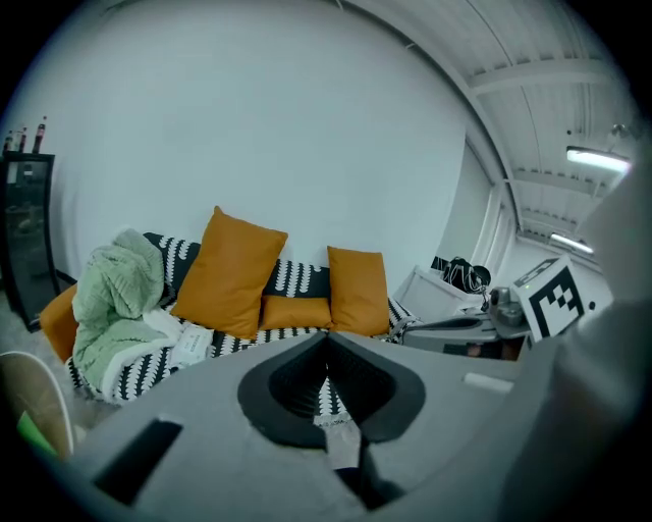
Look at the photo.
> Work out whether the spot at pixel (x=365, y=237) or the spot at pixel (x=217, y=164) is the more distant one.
the spot at pixel (x=365, y=237)
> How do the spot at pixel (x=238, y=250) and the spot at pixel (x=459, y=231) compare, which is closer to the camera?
the spot at pixel (x=238, y=250)
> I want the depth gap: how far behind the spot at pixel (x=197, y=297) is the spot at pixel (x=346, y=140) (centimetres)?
25.1 cm
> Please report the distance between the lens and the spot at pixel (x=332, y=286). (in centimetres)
85.2 cm
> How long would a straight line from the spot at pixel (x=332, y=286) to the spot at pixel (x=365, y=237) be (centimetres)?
39.5 cm
